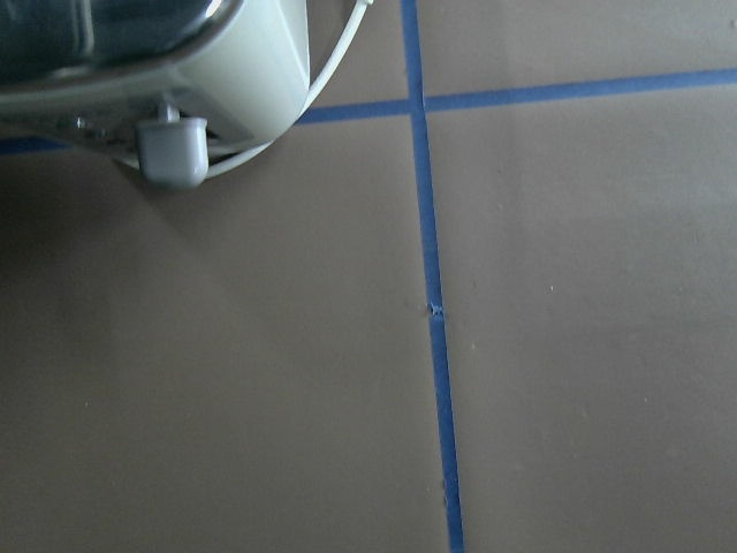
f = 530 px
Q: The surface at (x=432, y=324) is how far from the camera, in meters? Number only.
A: 0.350
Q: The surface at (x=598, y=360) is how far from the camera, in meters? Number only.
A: 0.352
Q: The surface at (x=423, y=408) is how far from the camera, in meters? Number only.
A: 0.354
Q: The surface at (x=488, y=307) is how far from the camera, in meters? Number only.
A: 0.350
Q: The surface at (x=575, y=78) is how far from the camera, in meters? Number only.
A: 0.340
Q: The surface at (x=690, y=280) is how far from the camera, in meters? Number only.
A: 0.348
